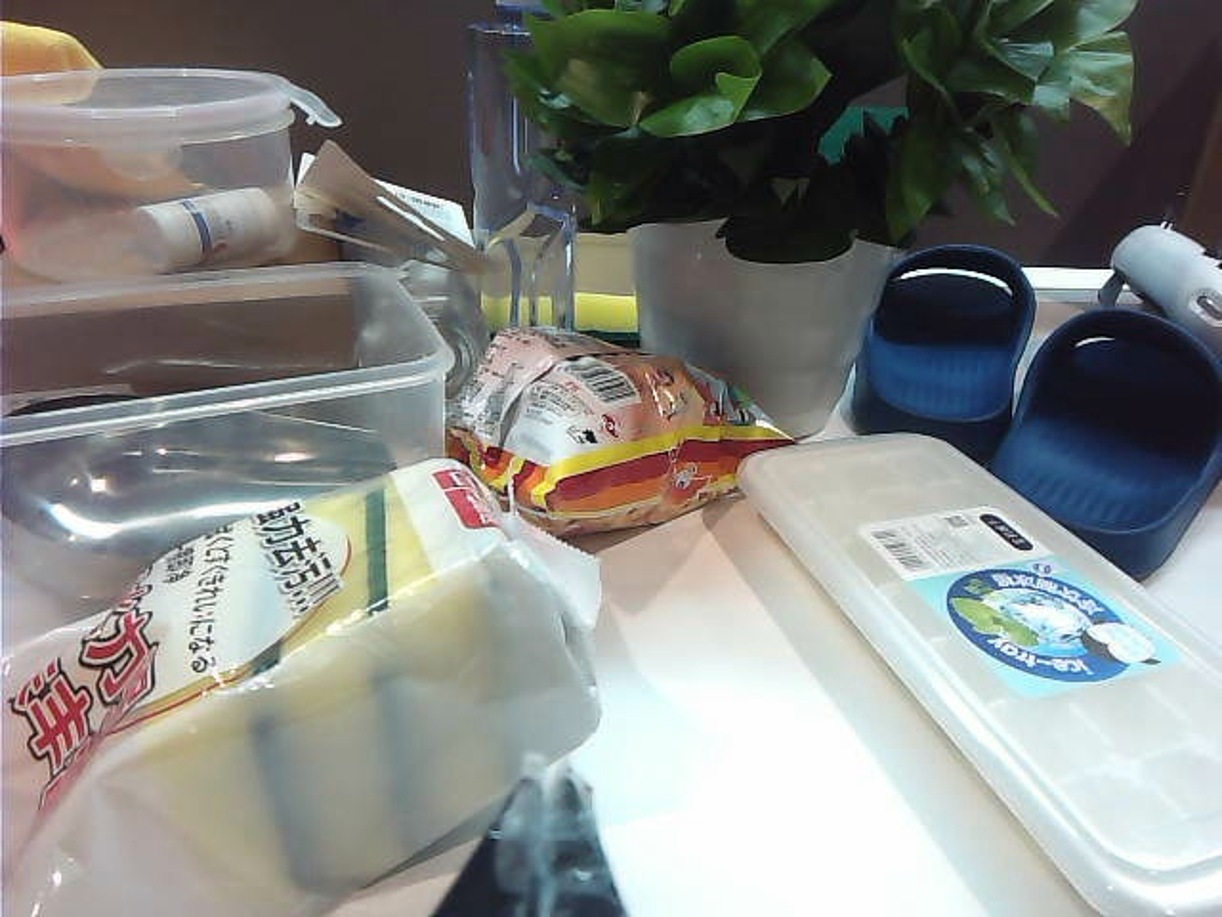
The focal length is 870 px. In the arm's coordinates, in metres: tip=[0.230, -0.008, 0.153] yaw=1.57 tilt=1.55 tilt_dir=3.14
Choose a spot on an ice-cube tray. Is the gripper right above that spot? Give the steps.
Ice-cube tray: at (995, 631)
Spot straight below the gripper: below the image
Offset right in the image ≈ 0.139 m
Offset up in the image ≈ 0.167 m
Image right, in the arm's axes = (cos(yaw), sin(yaw)) = (cos(1.57), sin(1.57)) = (0.001, 1.000)
Image up, in the arm's axes = (-sin(yaw), cos(yaw)) = (-1.000, 0.001)
Move = offset right × image right + offset up × image up = 0.139 × (0.001, 1.000) + 0.167 × (-1.000, 0.001) = (-0.167, 0.139) m
Goal = tip + move = (0.230, -0.008) + (-0.167, 0.139) = (0.063, 0.131) m
Distance to move = √((-0.167)² + 0.139²) = 0.217 m
Lined up (within 0.02 m)? 0.217 ≥ 0.02, so no
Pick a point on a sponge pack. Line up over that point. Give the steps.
Sponge pack: at (323, 667)
Spot straight below the gripper: below the image
Offset right in the image ≈ -0.064 m
Offset up in the image ≈ 0.088 m
Image right, in the arm's axes = (cos(yaw), sin(yaw)) = (cos(1.57), sin(1.57)) = (0.001, 1.000)
Image up, in the arm's axes = (-sin(yaw), cos(yaw)) = (-1.000, 0.001)
Move = offset right × image right + offset up × image up = -0.064 × (0.001, 1.000) + 0.088 × (-1.000, 0.001) = (-0.088, -0.064) m
Goal = tip + move = (0.230, -0.008) + (-0.088, -0.064) = (0.142, -0.072) m
Distance to move = √((-0.088)² + (-0.064)²) = 0.109 m
Lined up before the move (within 0.02 m)? 0.109 ≥ 0.02, so no
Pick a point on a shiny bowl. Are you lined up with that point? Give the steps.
Shiny bowl: at (176, 490)
Spot straight below the gripper: below the image
Offset right in the image ≈ -0.152 m
Offset up in the image ≈ 0.200 m
Image right, in the arm's axes = (cos(yaw), sin(yaw)) = (cos(1.57), sin(1.57)) = (0.001, 1.000)
Image up, in the arm's axes = (-sin(yaw), cos(yaw)) = (-1.000, 0.001)
Move = offset right × image right + offset up × image up = -0.152 × (0.001, 1.000) + 0.200 × (-1.000, 0.001) = (-0.200, -0.152) m
Goal = tip + move = (0.230, -0.008) + (-0.200, -0.152) = (0.030, -0.160) m
Distance to move = √((-0.200)² + (-0.152)²) = 0.251 m
Lined up (within 0.02 m)? 0.251 ≥ 0.02, so no
